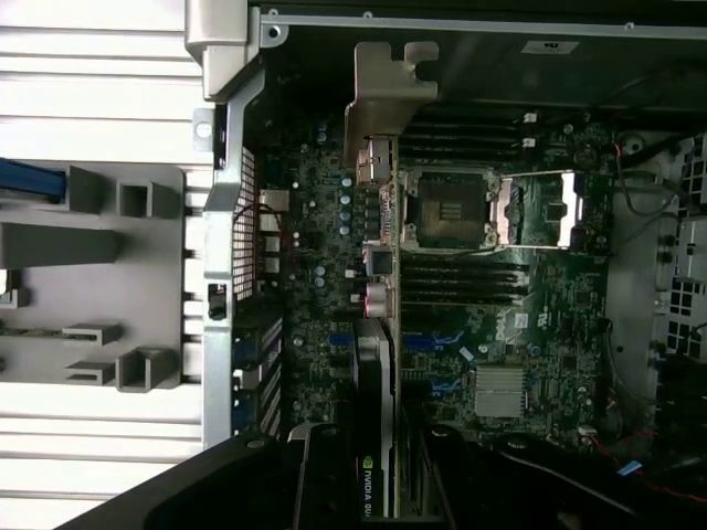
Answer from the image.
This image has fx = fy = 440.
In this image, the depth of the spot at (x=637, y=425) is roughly 39.2 centimetres.
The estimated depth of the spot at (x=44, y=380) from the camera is 40.8 centimetres.
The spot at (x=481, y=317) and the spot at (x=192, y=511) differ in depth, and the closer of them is the spot at (x=192, y=511).
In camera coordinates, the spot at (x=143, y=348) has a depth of 40.3 centimetres.
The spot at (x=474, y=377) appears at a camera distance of 38.8 centimetres.
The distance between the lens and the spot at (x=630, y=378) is 39.7 centimetres.
